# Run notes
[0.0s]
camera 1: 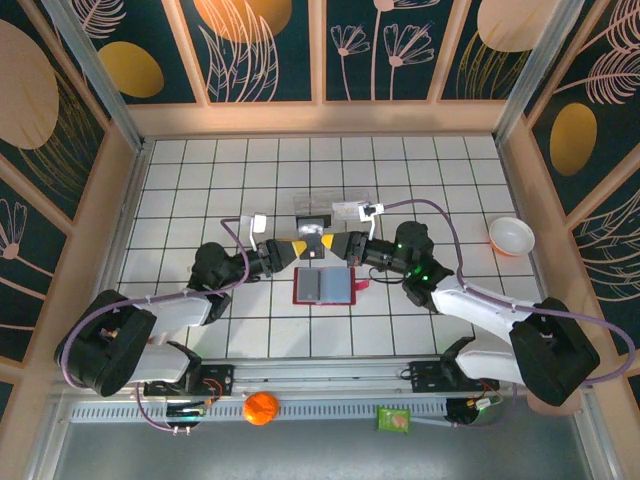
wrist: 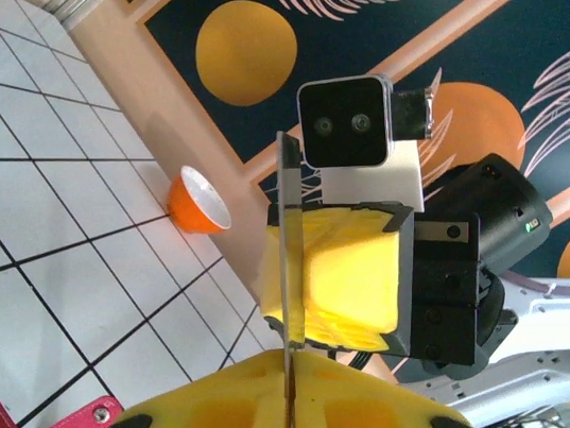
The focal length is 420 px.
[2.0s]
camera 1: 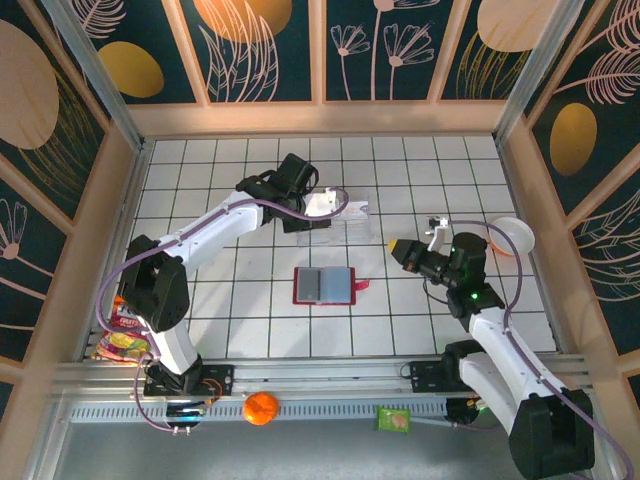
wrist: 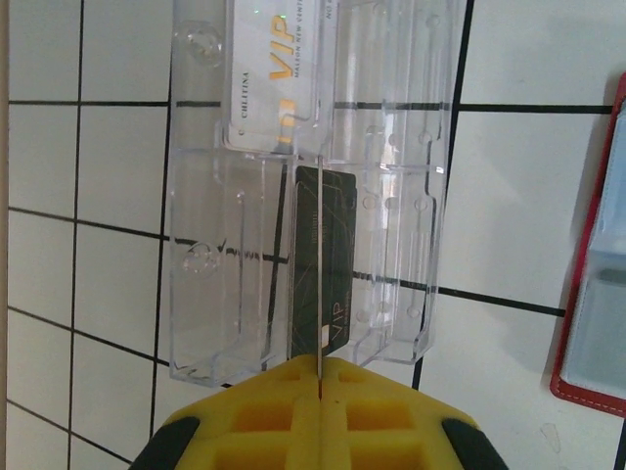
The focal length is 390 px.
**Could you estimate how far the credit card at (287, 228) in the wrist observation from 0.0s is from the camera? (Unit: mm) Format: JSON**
{"result_mm": 95}

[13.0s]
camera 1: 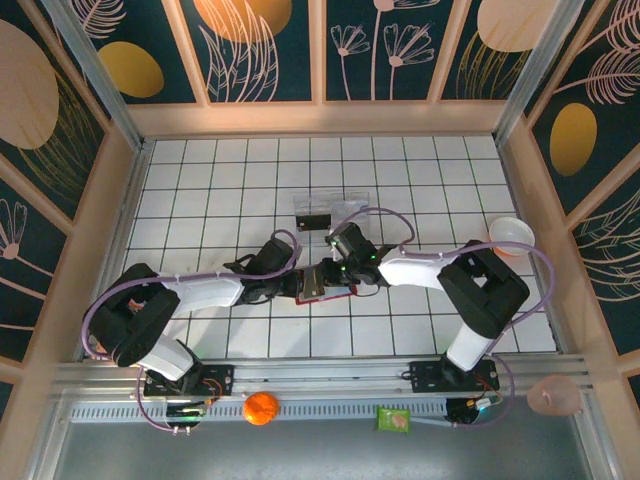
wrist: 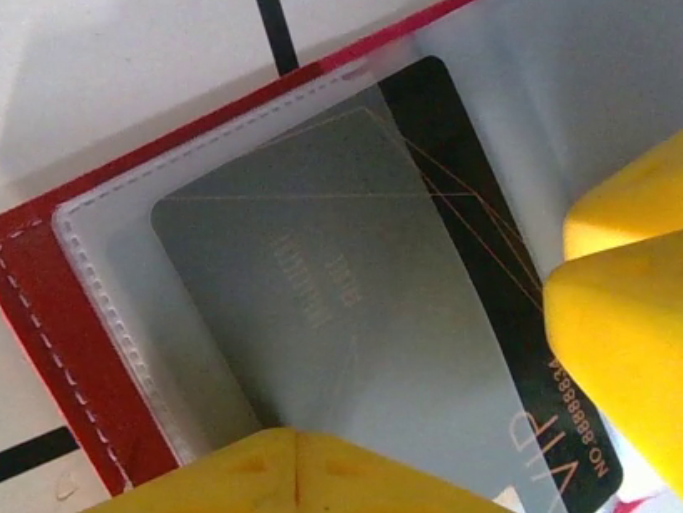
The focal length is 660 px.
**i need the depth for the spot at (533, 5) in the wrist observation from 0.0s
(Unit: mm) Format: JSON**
{"result_mm": 660}

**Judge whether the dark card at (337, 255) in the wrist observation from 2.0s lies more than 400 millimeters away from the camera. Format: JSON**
{"result": false}

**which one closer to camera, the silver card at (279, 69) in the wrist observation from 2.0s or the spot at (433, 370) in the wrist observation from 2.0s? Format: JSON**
{"result": "silver card at (279, 69) in the wrist observation from 2.0s"}

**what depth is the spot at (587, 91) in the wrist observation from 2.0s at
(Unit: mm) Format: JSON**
{"result_mm": 182}

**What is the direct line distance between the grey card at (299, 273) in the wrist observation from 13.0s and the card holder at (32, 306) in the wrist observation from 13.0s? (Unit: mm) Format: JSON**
{"result_mm": 37}

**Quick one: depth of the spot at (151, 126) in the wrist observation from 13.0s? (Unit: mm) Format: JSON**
{"result_mm": 94}

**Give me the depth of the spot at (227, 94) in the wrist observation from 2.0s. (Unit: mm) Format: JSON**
{"result_mm": 151}

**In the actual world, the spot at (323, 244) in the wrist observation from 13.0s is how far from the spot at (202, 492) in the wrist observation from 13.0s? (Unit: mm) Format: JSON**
{"result_mm": 40}

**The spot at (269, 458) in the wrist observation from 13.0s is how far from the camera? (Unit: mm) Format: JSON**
{"result_mm": 82}

